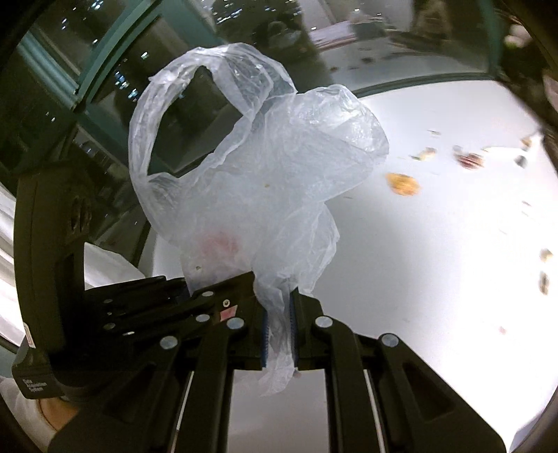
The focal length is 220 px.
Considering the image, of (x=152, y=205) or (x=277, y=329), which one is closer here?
(x=277, y=329)

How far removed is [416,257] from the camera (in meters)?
0.232

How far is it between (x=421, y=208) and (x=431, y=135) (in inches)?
7.05

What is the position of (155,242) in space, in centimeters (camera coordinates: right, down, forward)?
(-37.1, 3.5, 57.8)

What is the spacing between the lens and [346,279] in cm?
26.9

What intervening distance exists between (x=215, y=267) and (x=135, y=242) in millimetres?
674

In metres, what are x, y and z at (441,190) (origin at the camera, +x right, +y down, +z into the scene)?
(0.252, -0.062, 0.250)

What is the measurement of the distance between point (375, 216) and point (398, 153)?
0.140m

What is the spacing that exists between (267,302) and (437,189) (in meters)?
0.308

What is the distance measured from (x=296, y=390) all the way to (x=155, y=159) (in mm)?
830

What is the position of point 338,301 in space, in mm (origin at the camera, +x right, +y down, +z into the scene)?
(80, 92, 259)

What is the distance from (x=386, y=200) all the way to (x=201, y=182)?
10.59 inches

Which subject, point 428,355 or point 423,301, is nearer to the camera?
point 428,355

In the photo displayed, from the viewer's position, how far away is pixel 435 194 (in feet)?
0.830

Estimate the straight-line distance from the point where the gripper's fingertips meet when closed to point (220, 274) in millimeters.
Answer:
41

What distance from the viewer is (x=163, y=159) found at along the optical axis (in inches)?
27.36

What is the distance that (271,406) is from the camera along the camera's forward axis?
0.708 feet

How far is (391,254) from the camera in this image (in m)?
0.253

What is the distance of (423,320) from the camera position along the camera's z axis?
0.190 m

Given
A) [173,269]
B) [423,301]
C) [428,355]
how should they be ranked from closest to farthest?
1. [428,355]
2. [423,301]
3. [173,269]

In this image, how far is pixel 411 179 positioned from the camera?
11.21 inches

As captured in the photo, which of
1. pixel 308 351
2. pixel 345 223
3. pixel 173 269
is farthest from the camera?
pixel 173 269

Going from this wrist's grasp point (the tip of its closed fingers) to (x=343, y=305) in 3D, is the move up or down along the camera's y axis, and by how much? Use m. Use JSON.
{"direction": "down", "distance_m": 0.059}

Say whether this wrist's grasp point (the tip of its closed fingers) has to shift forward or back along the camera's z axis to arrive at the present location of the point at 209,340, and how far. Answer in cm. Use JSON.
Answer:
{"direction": "back", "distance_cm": 6.3}

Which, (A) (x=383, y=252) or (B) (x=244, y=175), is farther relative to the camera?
(A) (x=383, y=252)

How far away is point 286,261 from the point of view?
0.121 metres

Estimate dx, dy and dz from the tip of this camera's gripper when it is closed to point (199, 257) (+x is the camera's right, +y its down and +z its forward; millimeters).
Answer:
(-56, -17, 14)
